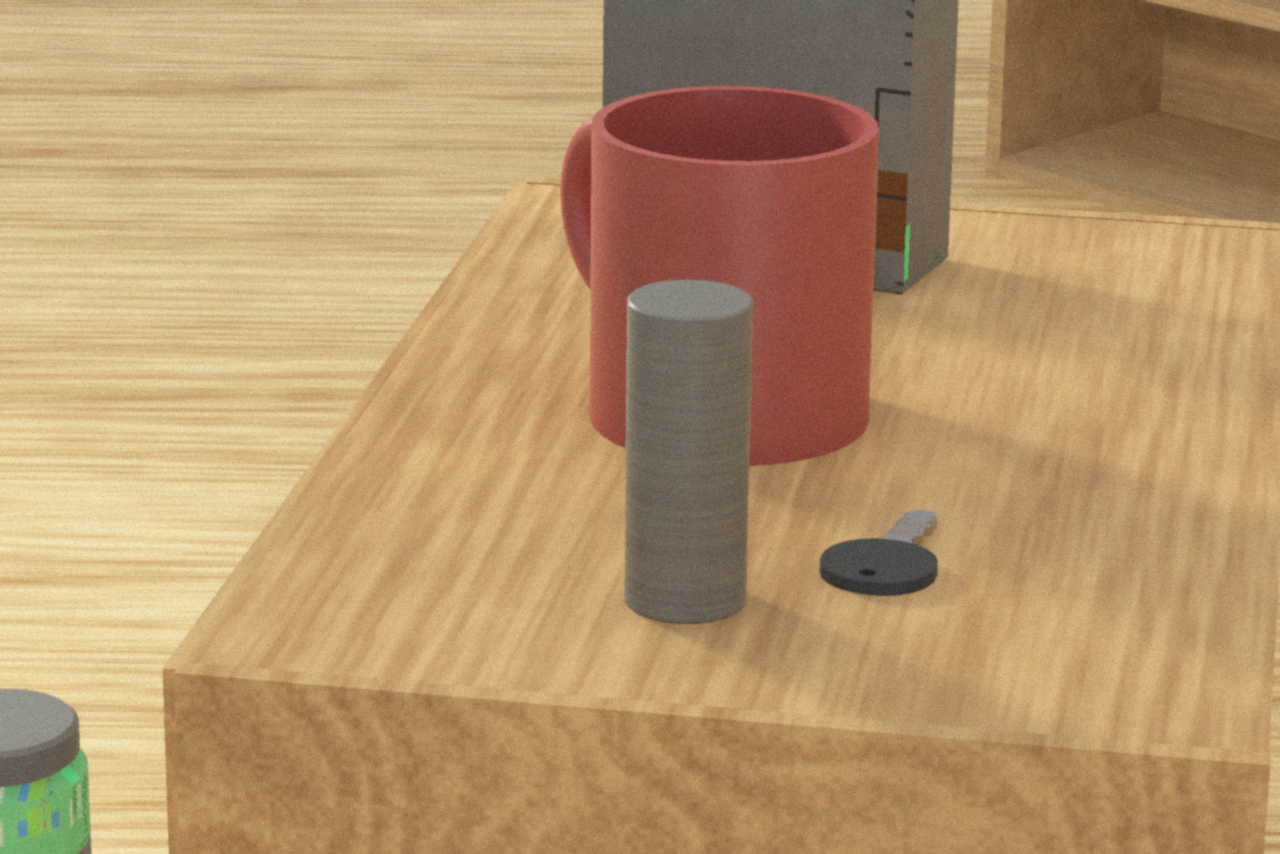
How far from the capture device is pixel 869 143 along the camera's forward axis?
94.0 centimetres

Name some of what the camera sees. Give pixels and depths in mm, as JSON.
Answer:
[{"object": "key", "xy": [884, 559], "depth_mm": 883}, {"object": "mug", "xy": [738, 240], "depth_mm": 927}]

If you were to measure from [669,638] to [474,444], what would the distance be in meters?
0.128

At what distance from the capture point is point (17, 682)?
5.927 ft

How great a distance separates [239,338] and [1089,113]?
2.242 ft

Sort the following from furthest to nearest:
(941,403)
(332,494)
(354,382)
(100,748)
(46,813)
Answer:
(354,382)
(100,748)
(46,813)
(941,403)
(332,494)

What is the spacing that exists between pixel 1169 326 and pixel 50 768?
0.586 metres

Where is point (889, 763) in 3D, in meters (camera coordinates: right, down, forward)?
(0.052, 0.070, 0.804)

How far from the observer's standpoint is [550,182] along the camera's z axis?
1.168m

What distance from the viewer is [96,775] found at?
1714 millimetres

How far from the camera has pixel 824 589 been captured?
0.874 meters

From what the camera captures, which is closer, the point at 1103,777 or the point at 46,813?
the point at 1103,777

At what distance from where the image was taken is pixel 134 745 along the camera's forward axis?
5.720 ft

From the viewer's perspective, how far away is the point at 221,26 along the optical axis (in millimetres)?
2948

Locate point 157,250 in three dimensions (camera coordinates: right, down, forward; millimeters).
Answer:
(-301, -110, 2425)

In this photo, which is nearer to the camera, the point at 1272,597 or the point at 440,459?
the point at 1272,597

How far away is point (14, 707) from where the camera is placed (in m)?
1.506

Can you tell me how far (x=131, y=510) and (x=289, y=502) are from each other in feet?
3.629
